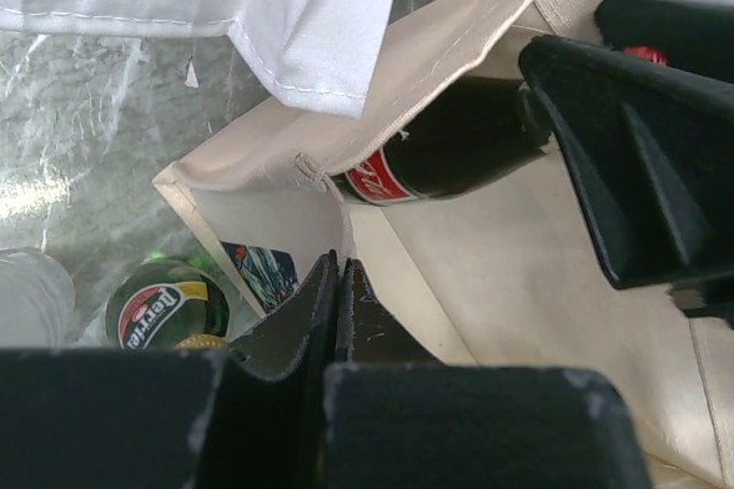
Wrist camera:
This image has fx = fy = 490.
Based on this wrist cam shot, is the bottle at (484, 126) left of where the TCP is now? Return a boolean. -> False
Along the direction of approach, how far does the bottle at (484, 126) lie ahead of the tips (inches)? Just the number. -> 2.9
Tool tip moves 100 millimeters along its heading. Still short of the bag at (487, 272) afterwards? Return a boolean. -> True
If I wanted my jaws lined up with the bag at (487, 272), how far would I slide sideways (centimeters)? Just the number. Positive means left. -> -10.2
